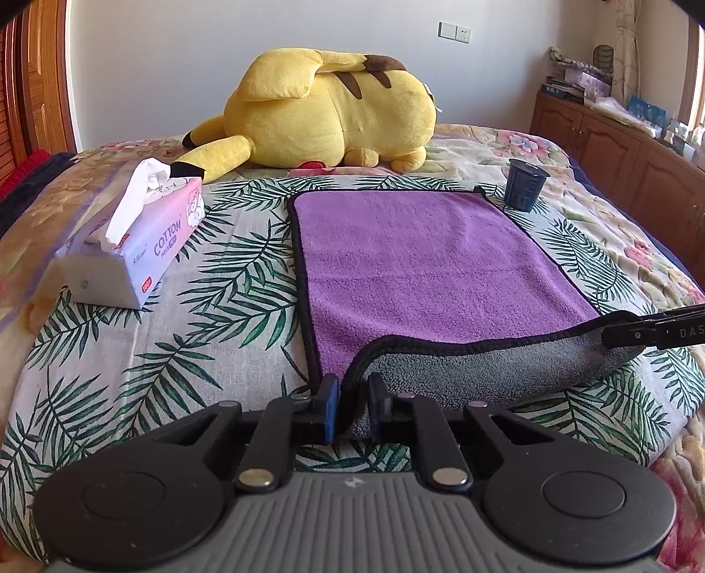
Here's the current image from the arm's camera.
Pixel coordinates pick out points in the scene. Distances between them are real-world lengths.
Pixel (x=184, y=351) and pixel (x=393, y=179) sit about 37.2 cm from each other.
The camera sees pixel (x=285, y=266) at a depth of 27.0 cm.
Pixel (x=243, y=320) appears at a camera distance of 21.7 cm.
